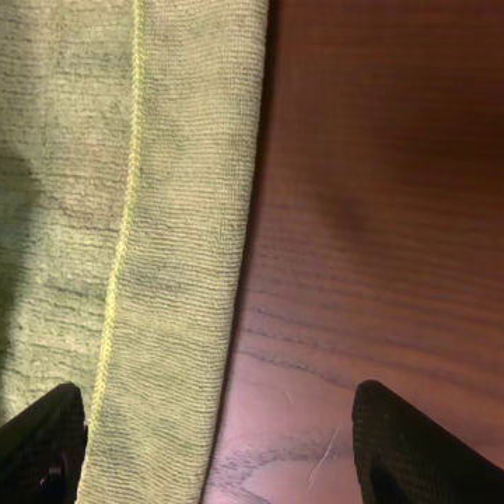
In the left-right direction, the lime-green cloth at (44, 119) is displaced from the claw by 78 millimetres to the left.
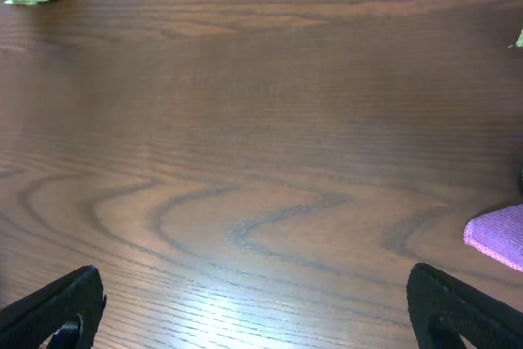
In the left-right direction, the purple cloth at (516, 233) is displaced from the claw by 187 millimetres to the right.
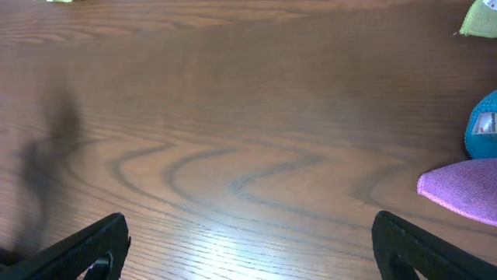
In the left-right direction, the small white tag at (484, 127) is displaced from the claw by 216 millimetres to the right.
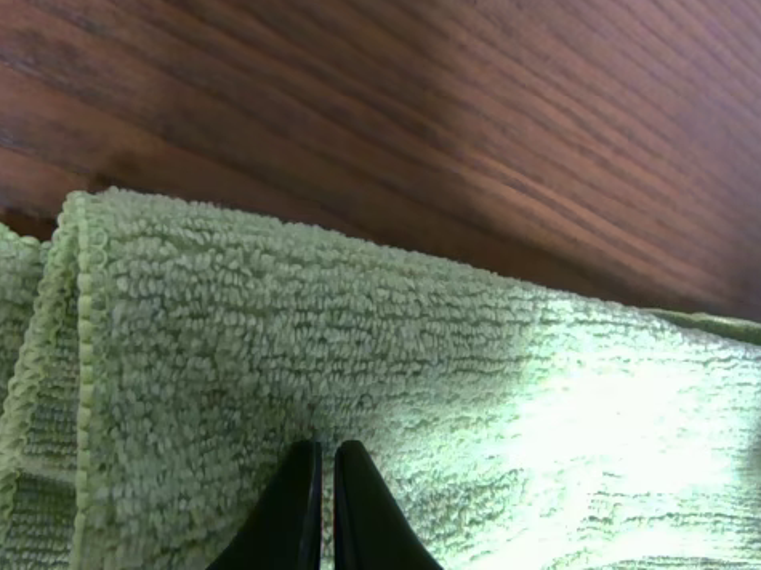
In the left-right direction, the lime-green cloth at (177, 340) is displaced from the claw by 22 millimetres to the left.
